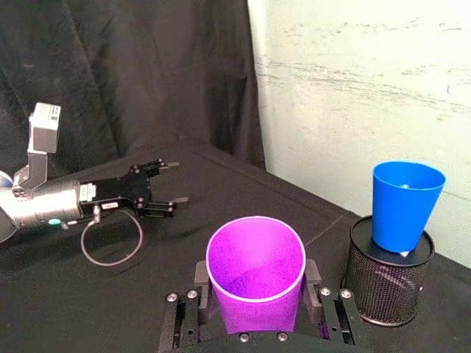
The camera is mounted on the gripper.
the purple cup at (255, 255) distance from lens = 17.2 centimetres
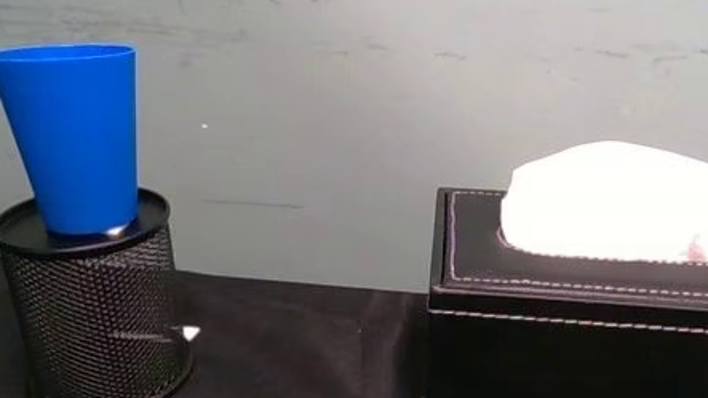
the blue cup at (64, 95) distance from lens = 26.0 centimetres
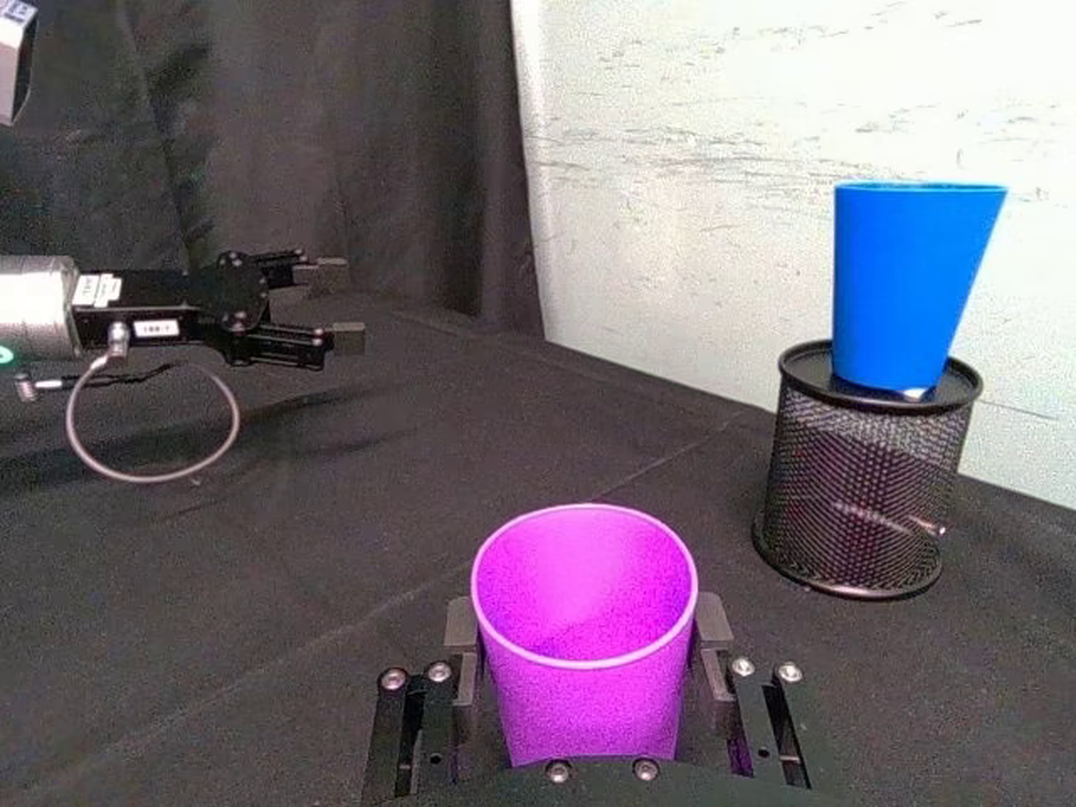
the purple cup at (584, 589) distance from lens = 17.5 centimetres
